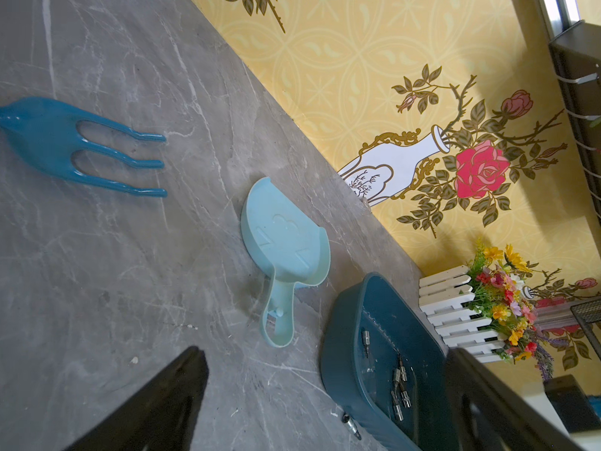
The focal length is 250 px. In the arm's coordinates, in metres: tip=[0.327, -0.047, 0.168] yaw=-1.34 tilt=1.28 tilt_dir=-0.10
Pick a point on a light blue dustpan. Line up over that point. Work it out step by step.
Light blue dustpan: pixel (286, 241)
Spot straight below the gripper: (157, 394)
Error right in the image ≈ 0.101 m
Error up in the image ≈ 0.171 m
Image right, in the arm's axes = (cos(yaw), sin(yaw)) = (cos(-1.34), sin(-1.34)) = (0.229, -0.973)
Image up, in the arm's axes = (-sin(yaw), cos(yaw)) = (0.973, 0.229)
Move = error right * image right + error up * image up = 0.101 * (0.229, -0.973) + 0.171 * (0.973, 0.229) = (0.190, -0.059) m
Target = tip + move = (0.327, -0.047) + (0.190, -0.059) = (0.517, -0.106) m
Length of the move = sqrt(0.190^2 + (-0.059)^2) = 0.199 m
Lined up to begin with (within 0.02 m)? 0.199 >= 0.02, so no
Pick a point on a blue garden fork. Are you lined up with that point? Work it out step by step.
Blue garden fork: pixel (38, 123)
Spot straight below the gripper: (157, 394)
Error right in the image ≈ -0.144 m
Error up in the image ≈ 0.148 m
Image right, in the arm's axes = (cos(yaw), sin(yaw)) = (cos(-1.34), sin(-1.34)) = (0.229, -0.973)
Image up, in the arm's axes = (-sin(yaw), cos(yaw)) = (0.973, 0.229)
Move = error right * image right + error up * image up = -0.144 * (0.229, -0.973) + 0.148 * (0.973, 0.229) = (0.111, 0.174) m
Target = tip + move = (0.327, -0.047) + (0.111, 0.174) = (0.438, 0.127) m
Length of the move = sqrt(0.111^2 + 0.174^2) = 0.206 m
Lined up (within 0.02 m)? 0.206 >= 0.02, so no
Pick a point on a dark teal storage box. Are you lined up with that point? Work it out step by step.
Dark teal storage box: pixel (370, 307)
Spot straight below the gripper: (157, 394)
Error right in the image ≈ 0.272 m
Error up in the image ≈ 0.127 m
Image right, in the arm's axes = (cos(yaw), sin(yaw)) = (cos(-1.34), sin(-1.34)) = (0.229, -0.973)
Image up, in the arm's axes = (-sin(yaw), cos(yaw)) = (0.973, 0.229)
Move = error right * image right + error up * image up = 0.272 * (0.229, -0.973) + 0.127 * (0.973, 0.229) = (0.186, -0.236) m
Target = tip + move = (0.327, -0.047) + (0.186, -0.236) = (0.513, -0.283) m
Length of the move = sqrt(0.186^2 + (-0.236)^2) = 0.300 m
Lined up (within 0.02 m)? 0.300 >= 0.02, so no
